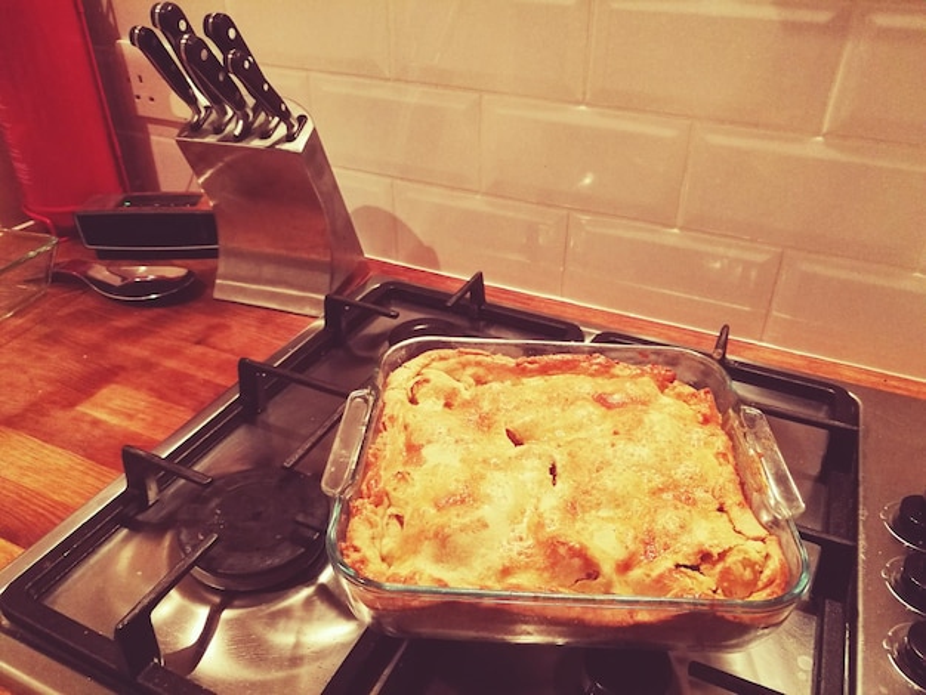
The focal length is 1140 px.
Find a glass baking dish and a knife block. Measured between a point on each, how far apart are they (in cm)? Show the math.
Glass baking dish: pixel (576, 608), depth ≈ 54.1 cm
Knife block: pixel (274, 218), depth ≈ 87.1 cm
Difference in the image plane ≈ 29.8 cm
Depth difference = 87.1 - 54.1 = 33.0 cm
Total distance = √(difference in the image plane² + depth difference²) = √(29.8² + 33.0²) = 44.5 cm
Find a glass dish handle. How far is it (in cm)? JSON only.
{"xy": [772, 463], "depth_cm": 61.8}
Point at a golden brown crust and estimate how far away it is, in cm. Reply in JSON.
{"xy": [553, 482], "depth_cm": 62.2}
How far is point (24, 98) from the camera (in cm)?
92.1
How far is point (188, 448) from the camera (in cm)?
71.4
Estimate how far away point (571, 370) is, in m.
0.695
